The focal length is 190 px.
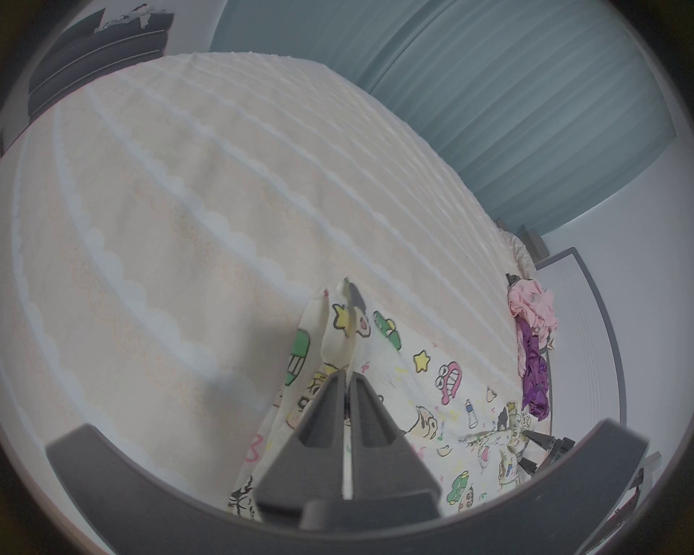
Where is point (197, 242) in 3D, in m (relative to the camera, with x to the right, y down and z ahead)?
(-0.106, -0.025, 0.112)

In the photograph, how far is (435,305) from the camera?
0.234 metres

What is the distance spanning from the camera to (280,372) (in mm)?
111

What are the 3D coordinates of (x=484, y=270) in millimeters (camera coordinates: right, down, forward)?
(372, -19, 429)

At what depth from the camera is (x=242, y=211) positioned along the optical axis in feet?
0.462

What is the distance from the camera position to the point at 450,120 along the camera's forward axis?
86.2 centimetres

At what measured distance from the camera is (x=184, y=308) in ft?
0.308

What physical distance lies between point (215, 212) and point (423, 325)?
0.236m

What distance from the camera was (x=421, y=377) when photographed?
154 mm

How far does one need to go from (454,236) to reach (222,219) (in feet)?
1.408

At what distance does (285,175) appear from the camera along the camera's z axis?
18.2 centimetres

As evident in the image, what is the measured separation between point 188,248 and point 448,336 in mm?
291

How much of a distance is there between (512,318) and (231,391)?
0.687m

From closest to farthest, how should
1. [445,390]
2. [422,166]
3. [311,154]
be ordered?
[445,390]
[311,154]
[422,166]

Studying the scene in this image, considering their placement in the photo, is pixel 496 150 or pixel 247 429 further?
pixel 496 150

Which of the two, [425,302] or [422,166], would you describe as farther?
[422,166]

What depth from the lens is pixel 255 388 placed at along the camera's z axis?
0.100m

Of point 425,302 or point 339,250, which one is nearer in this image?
point 339,250

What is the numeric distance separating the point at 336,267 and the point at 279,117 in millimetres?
262

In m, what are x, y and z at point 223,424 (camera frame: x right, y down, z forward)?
(-0.071, 0.086, 0.080)

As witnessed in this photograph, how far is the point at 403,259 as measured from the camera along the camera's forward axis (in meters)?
0.234

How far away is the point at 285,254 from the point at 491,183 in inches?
61.30

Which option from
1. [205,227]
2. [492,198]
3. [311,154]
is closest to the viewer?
[205,227]
